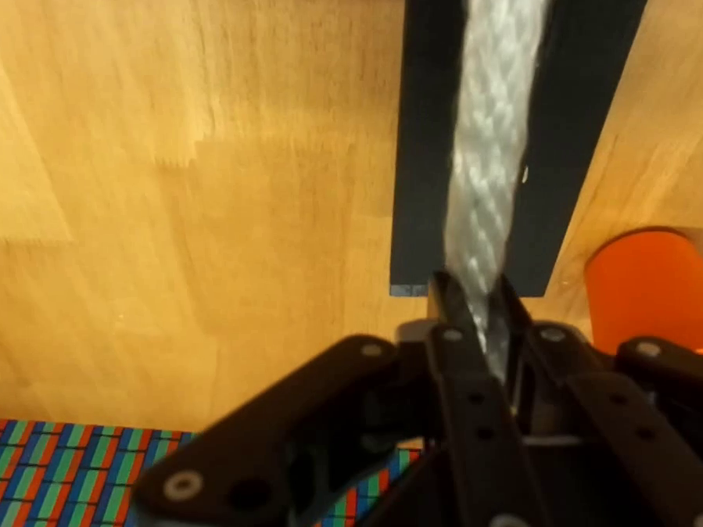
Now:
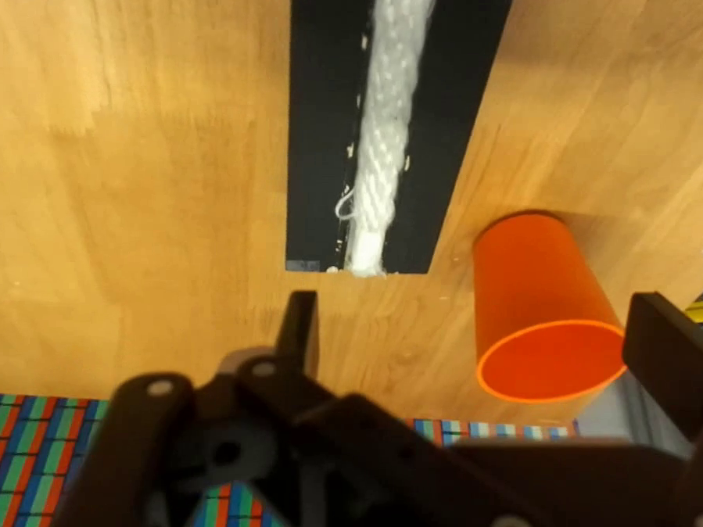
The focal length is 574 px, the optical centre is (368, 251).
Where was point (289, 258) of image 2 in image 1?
[394, 283]
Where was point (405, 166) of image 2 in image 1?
[522, 177]
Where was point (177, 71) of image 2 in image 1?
[279, 97]
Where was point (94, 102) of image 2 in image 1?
[198, 132]
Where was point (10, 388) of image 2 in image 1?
[112, 420]
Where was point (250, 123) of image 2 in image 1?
[350, 146]
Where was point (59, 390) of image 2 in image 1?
[157, 422]
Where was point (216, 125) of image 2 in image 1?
[315, 150]
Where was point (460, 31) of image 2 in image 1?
[590, 27]
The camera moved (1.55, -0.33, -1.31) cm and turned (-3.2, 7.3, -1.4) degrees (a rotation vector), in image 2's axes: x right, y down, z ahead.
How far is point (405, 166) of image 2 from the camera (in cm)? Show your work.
In image 1: (522, 177)
Lens distortion: small
Corrected for the turn = (522, 177) rotated by (3.2, -7.3, 1.4) degrees = (449, 149)
Disparity in x = 449 - 405 = 44 px
Pixels from centre = 449 - 368 = 81 px
Depth = (focal length * move right - pixels from centre * move ahead) / disparity = (574 * 1.55 - 81 * (-1.31)) / 44 = (889.7 - (-106.11)) / 44 = 995.81 / 44 = 22.6 cm
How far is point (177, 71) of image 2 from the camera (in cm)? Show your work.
In image 1: (279, 97)
Lens distortion: small
Corrected for the turn = (279, 97) rotated by (3.2, -7.3, 1.4) degrees = (204, 54)
Disparity in x = 204 - 177 = 27 px
Pixels from centre = 204 - 368 = -164 px
Depth = (focal length * move right - pixels from centre * move ahead) / disparity = (574 * 1.55 - (-164) * (-1.31)) / 27 = (889.7 - 214.84) / 27 = 674.86 / 27 = 25.0 cm
